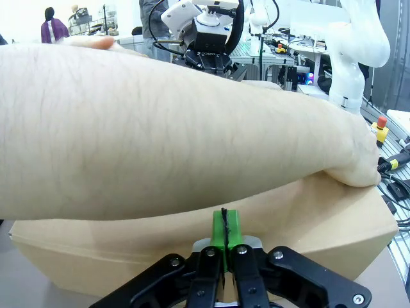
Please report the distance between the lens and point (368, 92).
~2.69m
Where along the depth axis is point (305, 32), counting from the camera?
~2.36m
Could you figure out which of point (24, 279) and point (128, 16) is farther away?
Point (128, 16)
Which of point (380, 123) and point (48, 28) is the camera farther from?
Point (48, 28)
